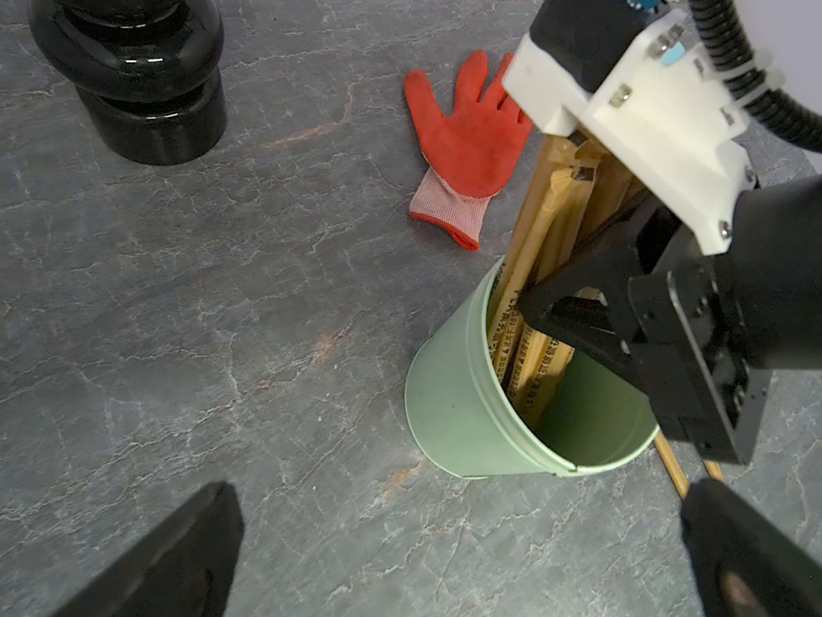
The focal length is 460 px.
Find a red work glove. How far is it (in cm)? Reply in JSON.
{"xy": [472, 145], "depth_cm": 44.3}
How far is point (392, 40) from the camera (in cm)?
48.3
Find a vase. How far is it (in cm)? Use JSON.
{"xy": [125, 25], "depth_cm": 26.0}
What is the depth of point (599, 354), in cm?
17.8
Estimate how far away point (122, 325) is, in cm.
30.1
